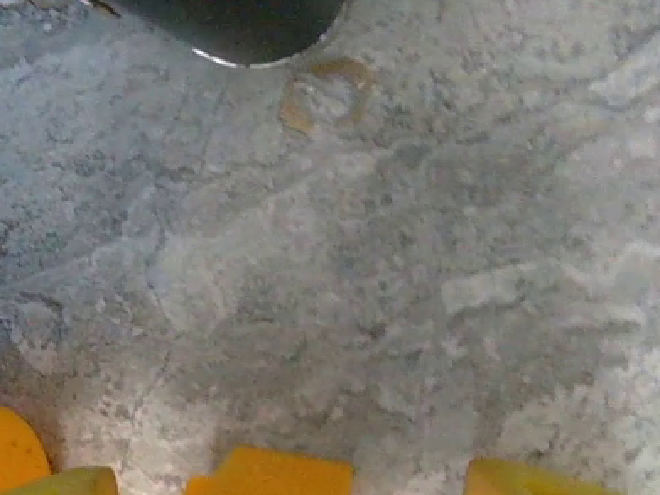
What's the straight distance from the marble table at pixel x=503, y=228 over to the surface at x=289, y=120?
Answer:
3.5 cm
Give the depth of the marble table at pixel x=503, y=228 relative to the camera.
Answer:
9.5 cm
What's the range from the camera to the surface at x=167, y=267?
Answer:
10.4 cm
